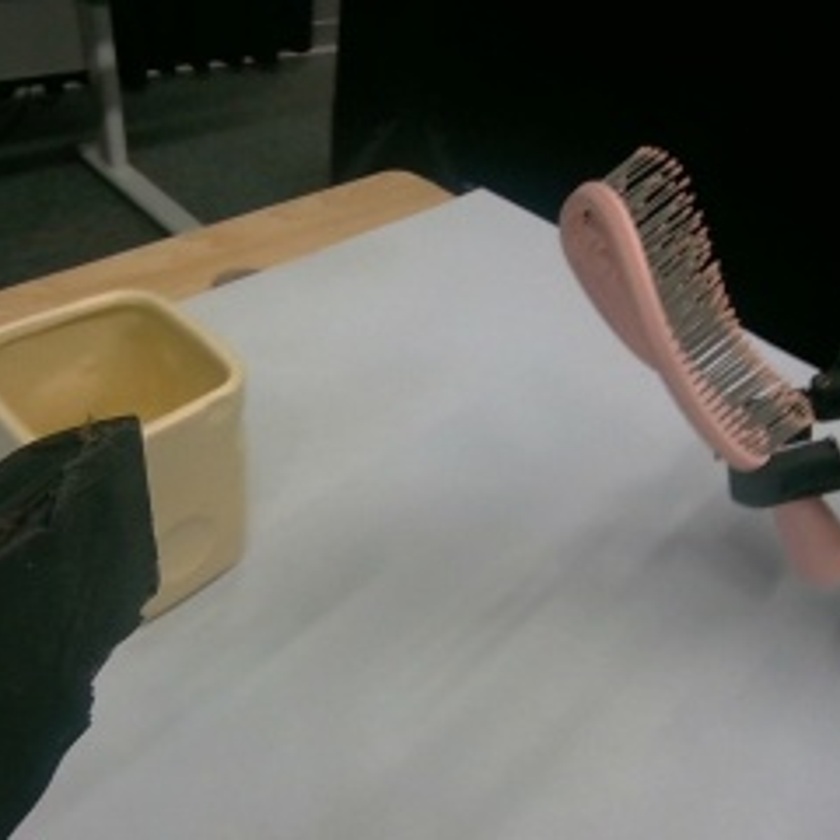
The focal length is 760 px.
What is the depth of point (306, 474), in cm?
40.3
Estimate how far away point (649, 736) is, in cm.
32.6
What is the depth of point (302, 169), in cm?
200.5
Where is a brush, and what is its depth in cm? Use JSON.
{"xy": [631, 232], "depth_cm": 23.8}
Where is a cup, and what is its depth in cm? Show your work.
Position in the image: (106, 358)
Opposite edges: (19, 320), (244, 540)
Size in pixels = √((244 − 19)² + (540 − 320)²) = 315 px
True size ≈ 12.6 cm
Distance from the camera = focal length × true size / size in pixels = 760 × 12.6 / 315 = 30.4 cm
